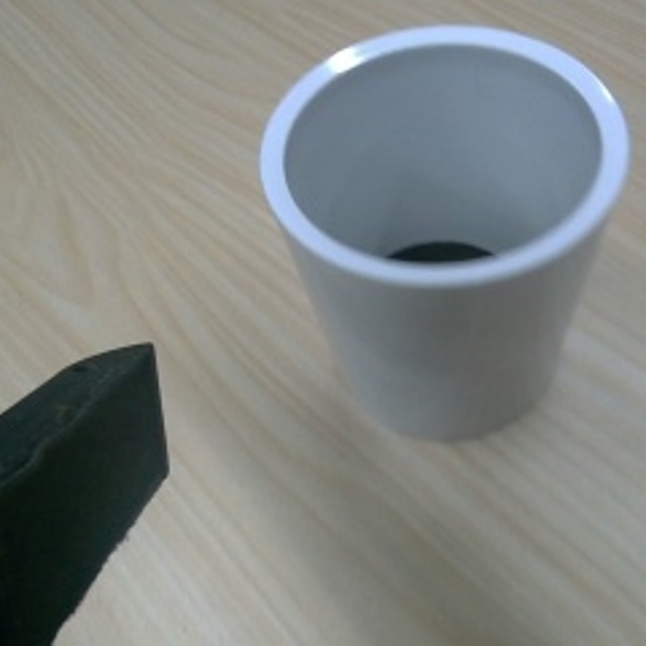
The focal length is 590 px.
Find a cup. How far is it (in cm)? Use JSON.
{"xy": [445, 230], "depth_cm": 20.7}
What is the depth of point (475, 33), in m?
0.157
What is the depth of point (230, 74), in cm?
31.5
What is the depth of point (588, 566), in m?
0.175
